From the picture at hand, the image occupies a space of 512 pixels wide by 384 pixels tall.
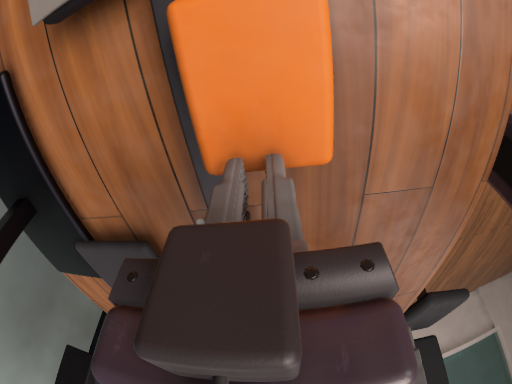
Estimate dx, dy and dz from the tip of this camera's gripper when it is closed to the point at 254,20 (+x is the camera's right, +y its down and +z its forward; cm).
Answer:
(-0.1, -7.6, -5.8)

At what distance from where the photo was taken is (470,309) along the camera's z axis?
2.075m

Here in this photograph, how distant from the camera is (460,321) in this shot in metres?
2.015

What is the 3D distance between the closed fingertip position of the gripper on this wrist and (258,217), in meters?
0.119

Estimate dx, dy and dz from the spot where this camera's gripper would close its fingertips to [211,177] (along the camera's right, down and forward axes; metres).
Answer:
(-0.041, -0.001, 0.056)

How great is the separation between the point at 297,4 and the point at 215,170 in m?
0.115

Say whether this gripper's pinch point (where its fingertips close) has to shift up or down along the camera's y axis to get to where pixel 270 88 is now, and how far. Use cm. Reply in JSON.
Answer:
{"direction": "up", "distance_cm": 4.5}

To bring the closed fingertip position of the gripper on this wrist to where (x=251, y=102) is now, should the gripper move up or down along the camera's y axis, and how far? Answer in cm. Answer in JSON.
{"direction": "up", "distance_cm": 3.9}

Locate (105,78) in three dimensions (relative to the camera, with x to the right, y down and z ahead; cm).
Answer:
(-13.9, -10.5, 17.0)

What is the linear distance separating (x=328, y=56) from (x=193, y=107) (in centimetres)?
8.3

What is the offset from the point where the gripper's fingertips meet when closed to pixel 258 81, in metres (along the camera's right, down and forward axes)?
(0.001, -0.049, -0.037)

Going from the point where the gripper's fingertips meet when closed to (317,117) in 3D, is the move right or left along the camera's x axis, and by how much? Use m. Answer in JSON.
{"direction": "right", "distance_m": 0.036}

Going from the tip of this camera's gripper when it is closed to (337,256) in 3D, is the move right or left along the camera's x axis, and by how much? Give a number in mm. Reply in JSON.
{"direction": "right", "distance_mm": 25}

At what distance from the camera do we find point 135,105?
189mm

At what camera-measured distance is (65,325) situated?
1.302 metres

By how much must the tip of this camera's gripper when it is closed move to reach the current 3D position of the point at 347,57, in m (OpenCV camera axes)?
(0.074, -0.097, 0.003)

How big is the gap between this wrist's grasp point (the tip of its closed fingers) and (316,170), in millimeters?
93

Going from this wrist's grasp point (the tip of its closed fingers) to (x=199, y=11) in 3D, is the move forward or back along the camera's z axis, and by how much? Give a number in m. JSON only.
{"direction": "back", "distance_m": 0.062}

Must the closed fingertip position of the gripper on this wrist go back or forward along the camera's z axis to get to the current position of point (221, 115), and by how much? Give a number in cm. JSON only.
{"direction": "back", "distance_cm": 2.4}

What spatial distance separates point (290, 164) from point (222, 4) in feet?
0.349
